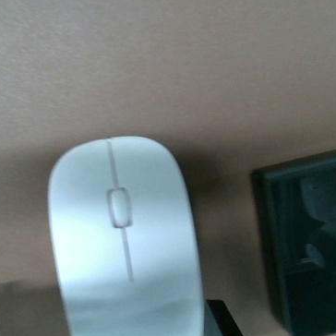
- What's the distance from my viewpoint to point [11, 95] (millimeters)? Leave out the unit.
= 146
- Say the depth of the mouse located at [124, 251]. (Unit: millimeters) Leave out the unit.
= 147
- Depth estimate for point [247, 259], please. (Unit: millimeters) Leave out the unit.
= 183
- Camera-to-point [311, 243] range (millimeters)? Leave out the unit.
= 179
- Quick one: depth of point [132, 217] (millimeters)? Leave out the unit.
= 146
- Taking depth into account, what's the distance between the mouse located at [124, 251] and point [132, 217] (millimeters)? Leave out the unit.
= 15
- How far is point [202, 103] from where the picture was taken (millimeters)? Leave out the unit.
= 164
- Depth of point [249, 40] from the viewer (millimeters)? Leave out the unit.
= 164
